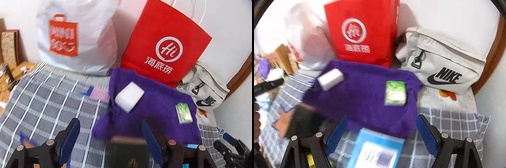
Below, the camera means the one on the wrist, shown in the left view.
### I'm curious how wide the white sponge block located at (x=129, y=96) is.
Roughly 5.2 centimeters.

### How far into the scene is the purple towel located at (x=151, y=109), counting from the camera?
Roughly 32.6 centimeters.

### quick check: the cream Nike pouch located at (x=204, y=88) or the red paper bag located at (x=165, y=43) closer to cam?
The red paper bag.

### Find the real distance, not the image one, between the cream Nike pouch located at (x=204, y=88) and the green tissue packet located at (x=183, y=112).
Roughly 15.4 centimeters.

